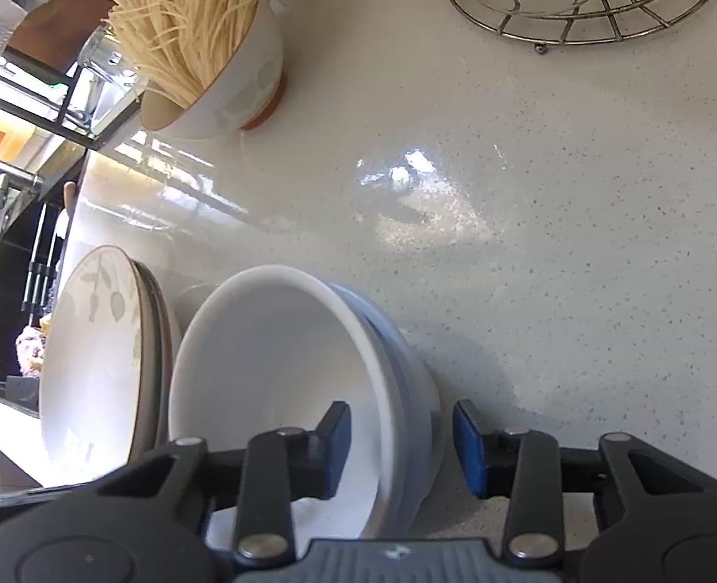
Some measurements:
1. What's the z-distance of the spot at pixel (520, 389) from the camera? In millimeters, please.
Approximately 170 millimeters.
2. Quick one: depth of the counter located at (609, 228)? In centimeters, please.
16.2 centimeters.
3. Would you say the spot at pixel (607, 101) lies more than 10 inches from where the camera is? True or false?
False
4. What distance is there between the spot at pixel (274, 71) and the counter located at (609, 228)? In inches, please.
It's about 8.7 inches.
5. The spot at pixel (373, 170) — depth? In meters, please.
I'd estimate 0.237 meters.
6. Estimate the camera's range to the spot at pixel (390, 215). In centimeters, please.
22.4 centimeters from the camera.
